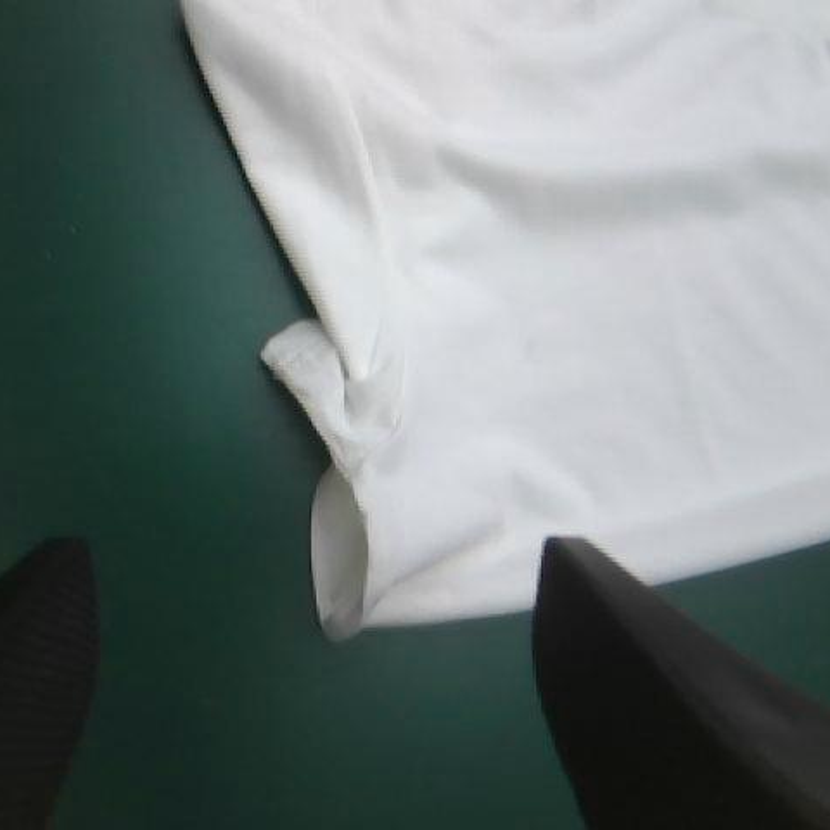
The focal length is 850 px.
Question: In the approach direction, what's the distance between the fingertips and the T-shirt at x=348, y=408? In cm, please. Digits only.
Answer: 17.5

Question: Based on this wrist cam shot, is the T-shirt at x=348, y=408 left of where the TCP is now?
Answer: Nope.

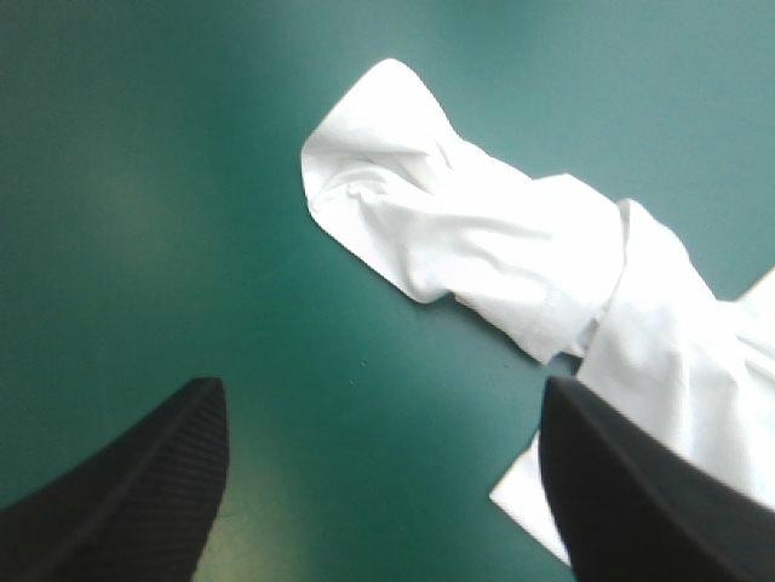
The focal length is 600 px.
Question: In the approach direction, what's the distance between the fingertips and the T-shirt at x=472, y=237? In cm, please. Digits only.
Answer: 25.8

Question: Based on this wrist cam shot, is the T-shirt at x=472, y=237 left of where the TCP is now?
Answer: Nope.

